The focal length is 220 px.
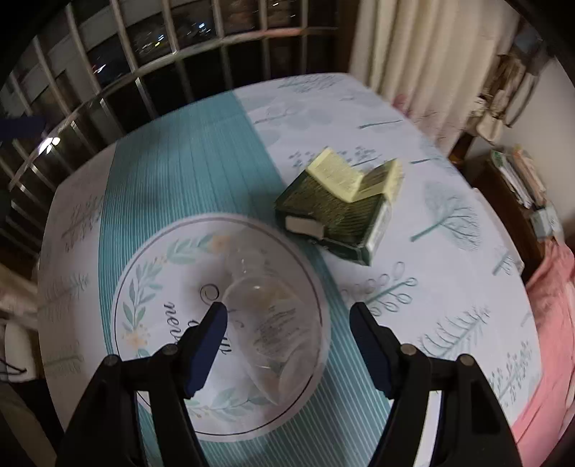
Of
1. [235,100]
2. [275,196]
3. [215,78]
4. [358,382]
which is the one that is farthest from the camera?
[215,78]

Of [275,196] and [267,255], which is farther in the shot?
[275,196]

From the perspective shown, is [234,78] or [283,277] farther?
[234,78]

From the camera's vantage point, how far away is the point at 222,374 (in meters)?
0.15

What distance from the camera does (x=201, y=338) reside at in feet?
0.26

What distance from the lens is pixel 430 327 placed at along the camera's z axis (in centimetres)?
15.9

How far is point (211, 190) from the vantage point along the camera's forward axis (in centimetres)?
22.0

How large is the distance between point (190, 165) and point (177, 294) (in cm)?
15.8

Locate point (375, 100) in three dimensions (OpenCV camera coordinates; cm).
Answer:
(15.4, -25.9, 30.3)

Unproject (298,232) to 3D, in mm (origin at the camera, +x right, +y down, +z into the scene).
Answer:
(9, -12, 190)

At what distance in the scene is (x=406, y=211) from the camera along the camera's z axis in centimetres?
20.7

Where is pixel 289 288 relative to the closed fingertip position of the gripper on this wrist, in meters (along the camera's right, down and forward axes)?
(0.000, -0.003, 0.048)

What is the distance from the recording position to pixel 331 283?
179mm

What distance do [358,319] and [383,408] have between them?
0.371 ft

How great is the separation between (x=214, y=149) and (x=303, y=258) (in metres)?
0.18

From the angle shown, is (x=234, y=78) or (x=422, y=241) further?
(x=234, y=78)

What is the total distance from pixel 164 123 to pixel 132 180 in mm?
129

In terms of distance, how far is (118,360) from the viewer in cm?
5.9

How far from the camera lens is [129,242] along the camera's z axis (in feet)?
0.65

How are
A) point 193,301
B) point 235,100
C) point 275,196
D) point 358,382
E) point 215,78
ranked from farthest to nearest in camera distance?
point 215,78, point 235,100, point 275,196, point 193,301, point 358,382

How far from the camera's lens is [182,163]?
240mm

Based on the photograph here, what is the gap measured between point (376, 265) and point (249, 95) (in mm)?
333

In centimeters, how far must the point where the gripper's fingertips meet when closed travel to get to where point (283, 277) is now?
5.4

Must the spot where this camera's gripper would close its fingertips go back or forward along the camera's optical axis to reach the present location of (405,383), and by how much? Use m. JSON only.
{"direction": "back", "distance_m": 0.076}

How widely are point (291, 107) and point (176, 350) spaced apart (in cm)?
33.4

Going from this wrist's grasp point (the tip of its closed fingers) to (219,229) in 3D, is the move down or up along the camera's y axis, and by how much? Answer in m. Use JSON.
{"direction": "up", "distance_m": 0.053}

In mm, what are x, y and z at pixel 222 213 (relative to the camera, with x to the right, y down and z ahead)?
(-65, -33, 207)
